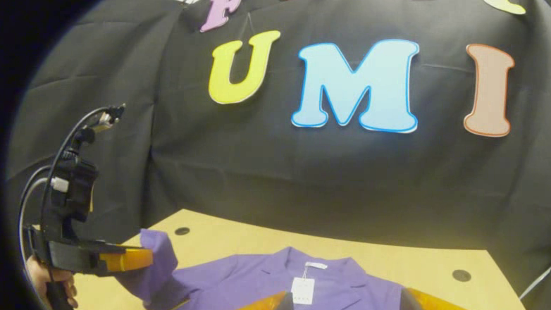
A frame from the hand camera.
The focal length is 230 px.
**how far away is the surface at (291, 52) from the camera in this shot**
About 652 mm

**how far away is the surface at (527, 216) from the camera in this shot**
About 316 mm

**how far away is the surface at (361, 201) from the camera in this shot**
About 587 mm

